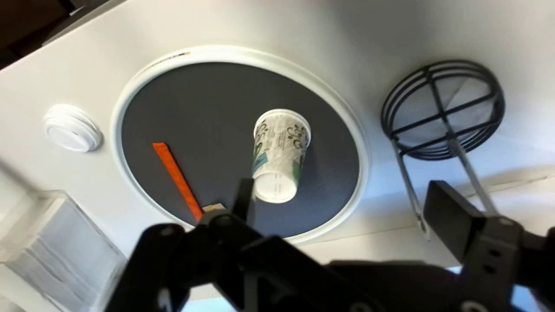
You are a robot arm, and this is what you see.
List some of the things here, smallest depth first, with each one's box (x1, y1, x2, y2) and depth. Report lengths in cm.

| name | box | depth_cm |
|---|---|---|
| paper cup | [252, 109, 311, 203] | 44.6 |
| black wire holder | [381, 60, 505, 240] | 46.7 |
| round gray tray | [121, 63, 359, 237] | 50.3 |
| white plastic lid | [43, 104, 102, 153] | 53.8 |
| orange stick | [153, 143, 202, 221] | 55.8 |

